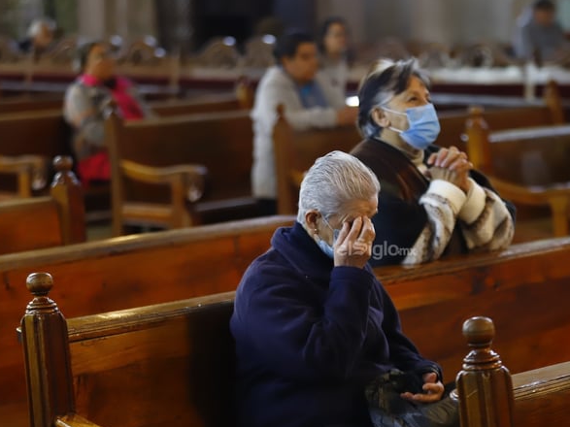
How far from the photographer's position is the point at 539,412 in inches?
84.1

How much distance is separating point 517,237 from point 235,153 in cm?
207

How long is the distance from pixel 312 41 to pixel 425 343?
320 cm

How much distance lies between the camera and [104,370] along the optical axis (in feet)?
8.83

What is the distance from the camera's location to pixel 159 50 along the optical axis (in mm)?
11594

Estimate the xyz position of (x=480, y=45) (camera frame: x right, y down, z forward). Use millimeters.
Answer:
(1408, -1216, 9699)

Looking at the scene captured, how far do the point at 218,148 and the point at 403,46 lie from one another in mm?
4023

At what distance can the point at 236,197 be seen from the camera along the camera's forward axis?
22.9 ft

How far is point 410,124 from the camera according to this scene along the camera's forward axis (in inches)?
134

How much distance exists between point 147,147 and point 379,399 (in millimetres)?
4193

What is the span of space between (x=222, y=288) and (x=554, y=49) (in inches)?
262

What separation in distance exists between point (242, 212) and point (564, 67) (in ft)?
10.8

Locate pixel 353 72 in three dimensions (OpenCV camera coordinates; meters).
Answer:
(0.53, -1.08, 10.32)

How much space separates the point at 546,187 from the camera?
6070 mm

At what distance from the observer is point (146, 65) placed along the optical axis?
1149 cm

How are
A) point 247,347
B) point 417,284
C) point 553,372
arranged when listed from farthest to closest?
point 417,284 → point 247,347 → point 553,372

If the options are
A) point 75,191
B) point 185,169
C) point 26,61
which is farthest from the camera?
point 26,61

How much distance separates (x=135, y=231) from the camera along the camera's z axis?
711 cm

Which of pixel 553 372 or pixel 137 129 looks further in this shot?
pixel 137 129

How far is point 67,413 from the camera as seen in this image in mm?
2605

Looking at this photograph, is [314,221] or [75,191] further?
[75,191]

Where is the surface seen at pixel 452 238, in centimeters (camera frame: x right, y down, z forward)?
(43, 6, 346)

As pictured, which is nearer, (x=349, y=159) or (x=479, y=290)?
(x=349, y=159)
